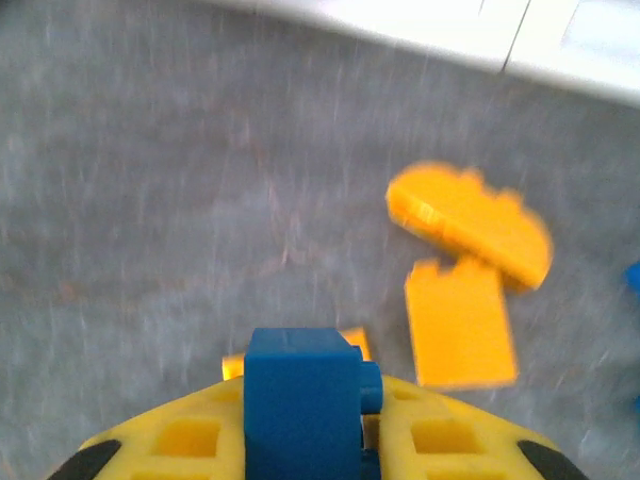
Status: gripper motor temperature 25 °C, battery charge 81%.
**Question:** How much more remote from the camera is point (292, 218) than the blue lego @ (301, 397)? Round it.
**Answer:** 0.13 m

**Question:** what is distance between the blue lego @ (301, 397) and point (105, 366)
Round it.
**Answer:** 0.17 m

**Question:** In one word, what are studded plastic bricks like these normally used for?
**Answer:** Building

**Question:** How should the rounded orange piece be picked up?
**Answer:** Gently, by its flat sides

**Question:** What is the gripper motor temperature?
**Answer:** The gripper motor temperature is 25 °C.

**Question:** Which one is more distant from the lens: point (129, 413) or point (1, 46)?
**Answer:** Point (1, 46)

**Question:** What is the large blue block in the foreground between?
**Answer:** The two yellow gripper fingers

